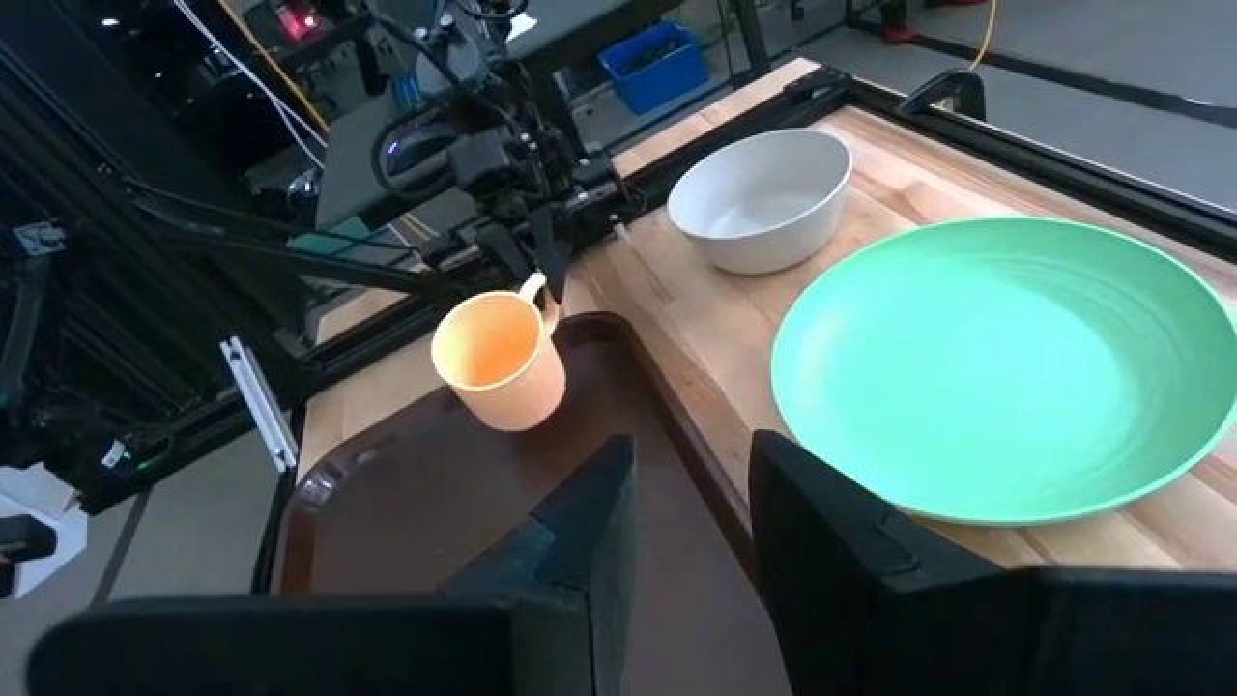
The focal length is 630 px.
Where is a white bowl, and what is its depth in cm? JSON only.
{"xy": [754, 205], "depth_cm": 64.5}
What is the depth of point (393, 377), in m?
0.693
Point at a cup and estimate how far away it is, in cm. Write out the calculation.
Location: (495, 356)
Endpoints: (480, 294), (530, 425)
Size in pixels = sqrt((530 - 480)**2 + (425 - 294)**2) = 140 px
Real size ~ 11.6 cm
Depth = focal length * real size / size in pixels = 630 * 11.6 / 140 = 52.2 cm
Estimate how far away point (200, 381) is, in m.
0.770
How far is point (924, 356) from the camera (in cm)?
43.5
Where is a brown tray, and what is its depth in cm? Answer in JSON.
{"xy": [422, 490], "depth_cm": 54.0}
